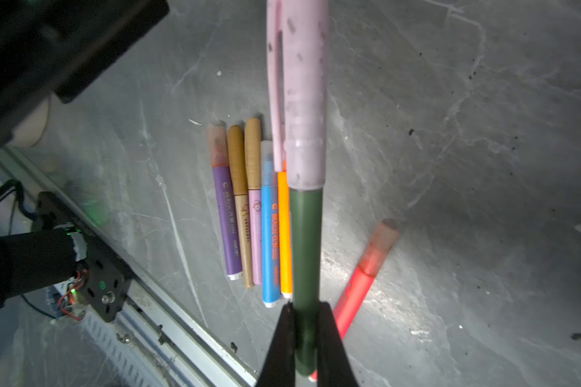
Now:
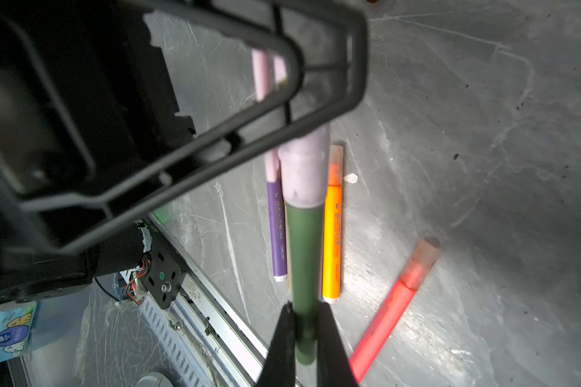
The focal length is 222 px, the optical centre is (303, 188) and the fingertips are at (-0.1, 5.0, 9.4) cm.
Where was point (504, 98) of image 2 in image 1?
[456, 66]
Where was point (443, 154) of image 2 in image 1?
[398, 130]
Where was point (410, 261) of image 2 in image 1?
[368, 246]
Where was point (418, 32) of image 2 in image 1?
out of view
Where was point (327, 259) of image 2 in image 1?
[283, 252]
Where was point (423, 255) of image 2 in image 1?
[381, 239]
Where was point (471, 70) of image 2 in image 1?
[424, 36]
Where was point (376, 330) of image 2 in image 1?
[338, 320]
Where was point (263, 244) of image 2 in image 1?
[215, 240]
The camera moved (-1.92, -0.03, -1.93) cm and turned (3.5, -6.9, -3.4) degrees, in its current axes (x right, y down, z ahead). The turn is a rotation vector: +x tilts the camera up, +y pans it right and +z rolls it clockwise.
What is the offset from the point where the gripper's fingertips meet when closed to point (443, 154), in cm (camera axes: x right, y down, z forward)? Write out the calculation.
Same point in image 1: (398, 130)
Lens distortion: small
Corrected for the turn = (398, 130) rotated by (-3.5, 6.9, 3.4) degrees = (433, 148)
Parallax in x = 433 - 443 = -10 px
Pixels from centre = 433 - 303 = 130 px
Depth = (focal length * move right - pixels from centre * move ahead) / parallax = (222 * (-1.92) - 130 * (-1.93)) / (-10) = (-426.24 - (-250.9)) / (-10) = -175.34 / (-10) = 17.5 cm
Right of the camera ~ 11.1 cm
Down from the camera ~ -2.5 cm
From the fingertips = (right, down, depth) - fingertips = (11.1, -2.5, 17.5) - (-0.1, 5.0, 9.4) = (11.2, -7.5, 8.1) cm
If I closed now, would that point be between the fingertips? no
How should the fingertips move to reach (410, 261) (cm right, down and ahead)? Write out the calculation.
Same point in image 1: (368, 246)
Lens distortion: small, but non-square pixels can throw off triangulation
Depth by eye ~ 17.3 cm
Right of the camera ~ 8.3 cm
Down from the camera ~ 5.3 cm
From the fingertips = (right, down, depth) - fingertips = (8.3, 5.3, 17.3) - (-0.1, 5.0, 9.4) = (8.4, 0.3, 7.9) cm
If I closed now, would that point be between the fingertips? no
